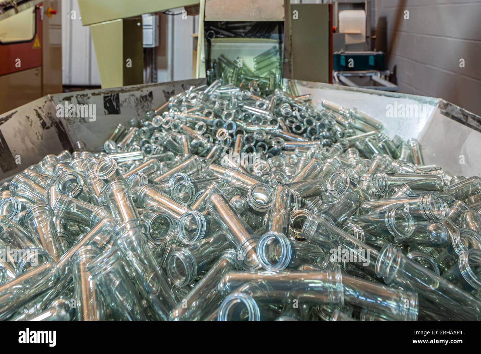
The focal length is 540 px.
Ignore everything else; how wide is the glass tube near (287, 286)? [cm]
about 3.4 cm
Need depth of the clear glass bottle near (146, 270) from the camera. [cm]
about 62.7 cm
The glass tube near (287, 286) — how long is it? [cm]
about 13.1 cm
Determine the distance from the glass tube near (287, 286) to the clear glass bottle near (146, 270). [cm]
about 16.6 cm
